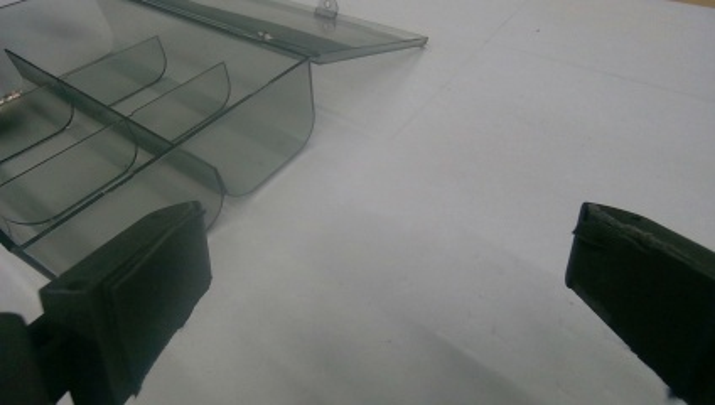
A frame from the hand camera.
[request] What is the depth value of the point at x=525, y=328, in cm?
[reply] 12.6
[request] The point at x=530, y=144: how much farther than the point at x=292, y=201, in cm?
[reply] 2.6
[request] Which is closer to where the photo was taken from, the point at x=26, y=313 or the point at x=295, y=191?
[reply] point at x=26, y=313
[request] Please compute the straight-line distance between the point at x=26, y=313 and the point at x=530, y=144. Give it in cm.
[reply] 22.0
